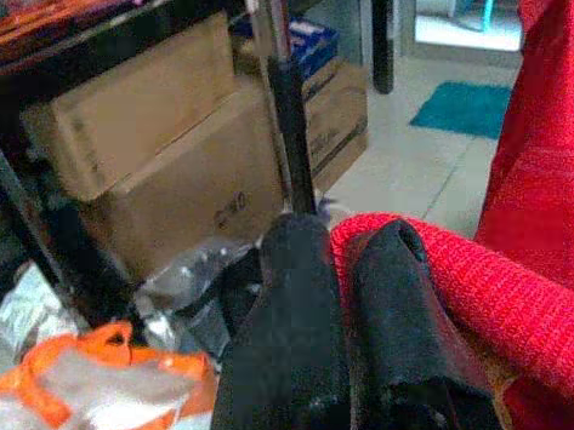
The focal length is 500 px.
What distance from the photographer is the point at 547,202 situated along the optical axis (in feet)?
1.134

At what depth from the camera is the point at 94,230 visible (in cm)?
102.3

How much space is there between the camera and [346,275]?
3.37 inches

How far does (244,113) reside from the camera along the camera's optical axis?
3.599 feet

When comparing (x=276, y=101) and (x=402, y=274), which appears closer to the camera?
(x=402, y=274)

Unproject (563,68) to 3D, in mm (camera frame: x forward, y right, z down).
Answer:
(315, 180, -96)

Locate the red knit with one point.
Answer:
(534, 325)

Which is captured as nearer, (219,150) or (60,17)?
(60,17)

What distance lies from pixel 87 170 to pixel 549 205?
0.752 metres

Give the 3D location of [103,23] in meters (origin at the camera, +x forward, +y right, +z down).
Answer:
(0.797, -0.300, -0.313)

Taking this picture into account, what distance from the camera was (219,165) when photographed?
108.3cm

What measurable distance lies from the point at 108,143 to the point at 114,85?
104 millimetres

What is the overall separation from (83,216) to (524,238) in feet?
2.818

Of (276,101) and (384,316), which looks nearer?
(384,316)

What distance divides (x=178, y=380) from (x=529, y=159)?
0.566m

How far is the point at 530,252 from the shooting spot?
37.3 cm

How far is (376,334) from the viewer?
68 millimetres

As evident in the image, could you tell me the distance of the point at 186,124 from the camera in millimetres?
1031
